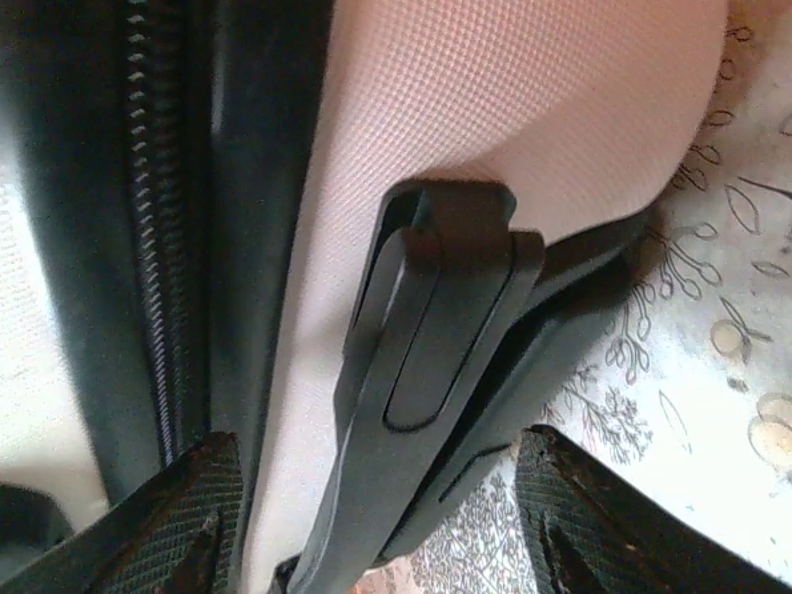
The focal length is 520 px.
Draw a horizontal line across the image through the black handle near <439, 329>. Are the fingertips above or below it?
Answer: In the image, the fingertips are below the black handle near <439, 329>.
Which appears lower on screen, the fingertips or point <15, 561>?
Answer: Point <15, 561> is lower in the shot.
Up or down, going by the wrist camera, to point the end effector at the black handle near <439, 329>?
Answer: Move up in the image.
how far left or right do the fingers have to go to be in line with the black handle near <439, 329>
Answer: My estimate is 9 millimeters to the right.
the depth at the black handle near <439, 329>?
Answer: The black handle near <439, 329> sits about 80 millimeters away.
